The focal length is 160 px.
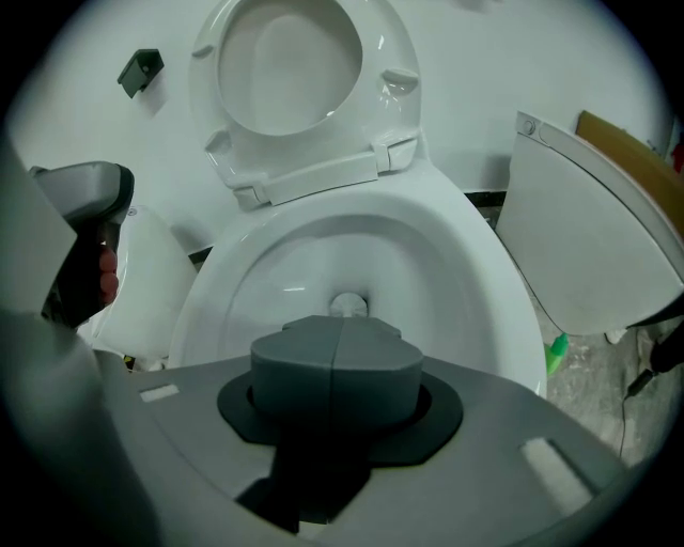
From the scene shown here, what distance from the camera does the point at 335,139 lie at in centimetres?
19.6

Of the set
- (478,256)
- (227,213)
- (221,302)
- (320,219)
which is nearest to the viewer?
(478,256)

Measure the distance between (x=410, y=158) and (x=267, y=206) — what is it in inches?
9.66

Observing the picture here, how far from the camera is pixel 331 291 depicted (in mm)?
363

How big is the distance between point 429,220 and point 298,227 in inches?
7.79

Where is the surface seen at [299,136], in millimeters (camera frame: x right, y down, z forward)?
(-58, -181, 179)

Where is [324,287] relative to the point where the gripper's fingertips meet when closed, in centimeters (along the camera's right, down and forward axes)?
(-3.3, -1.0, 24.7)

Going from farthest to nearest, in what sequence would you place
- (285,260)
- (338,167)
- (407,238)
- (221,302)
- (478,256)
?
(285,260)
(407,238)
(338,167)
(221,302)
(478,256)

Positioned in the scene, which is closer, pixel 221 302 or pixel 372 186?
pixel 221 302

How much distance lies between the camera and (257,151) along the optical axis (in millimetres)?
204

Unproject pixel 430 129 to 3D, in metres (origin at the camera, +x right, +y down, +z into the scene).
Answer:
(0.319, -0.505, 0.431)

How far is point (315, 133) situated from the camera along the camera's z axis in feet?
0.585

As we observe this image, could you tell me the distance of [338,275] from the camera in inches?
14.01

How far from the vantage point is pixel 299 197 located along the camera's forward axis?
24.2 cm

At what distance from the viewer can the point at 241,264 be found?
0.724ft

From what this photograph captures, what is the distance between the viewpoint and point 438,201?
0.543 ft

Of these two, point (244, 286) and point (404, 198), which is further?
point (244, 286)

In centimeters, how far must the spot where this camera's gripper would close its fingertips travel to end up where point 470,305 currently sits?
11.4

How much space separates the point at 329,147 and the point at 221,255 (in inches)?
8.94

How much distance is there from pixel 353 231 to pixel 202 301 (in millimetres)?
266

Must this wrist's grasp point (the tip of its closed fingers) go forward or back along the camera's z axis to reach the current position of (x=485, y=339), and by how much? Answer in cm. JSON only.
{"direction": "back", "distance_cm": 2.3}

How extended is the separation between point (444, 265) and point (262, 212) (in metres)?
0.281

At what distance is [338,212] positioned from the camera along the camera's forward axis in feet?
0.807

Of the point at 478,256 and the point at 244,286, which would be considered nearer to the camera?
the point at 478,256

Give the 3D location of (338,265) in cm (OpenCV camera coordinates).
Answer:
(-0.9, -0.7, 34.8)

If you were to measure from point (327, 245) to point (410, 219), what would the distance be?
0.184 metres

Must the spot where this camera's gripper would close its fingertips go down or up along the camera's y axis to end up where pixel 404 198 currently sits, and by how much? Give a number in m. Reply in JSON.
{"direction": "up", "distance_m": 0.142}
